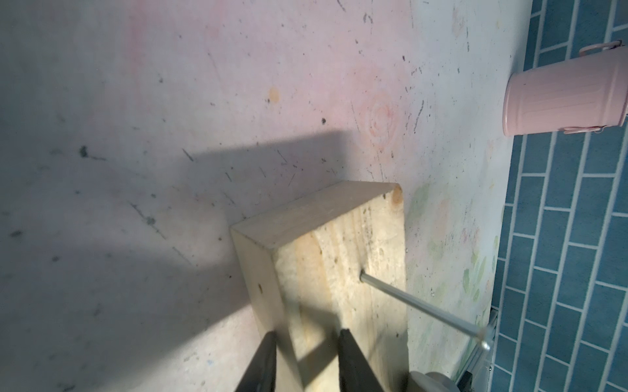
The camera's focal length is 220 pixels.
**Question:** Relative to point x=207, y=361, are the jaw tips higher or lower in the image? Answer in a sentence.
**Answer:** In the image, the jaw tips appear higher than point x=207, y=361.

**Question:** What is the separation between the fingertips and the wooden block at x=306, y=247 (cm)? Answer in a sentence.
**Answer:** The distance from the fingertips to the wooden block at x=306, y=247 is 4.4 cm.

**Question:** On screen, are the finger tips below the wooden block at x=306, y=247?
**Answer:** Yes.

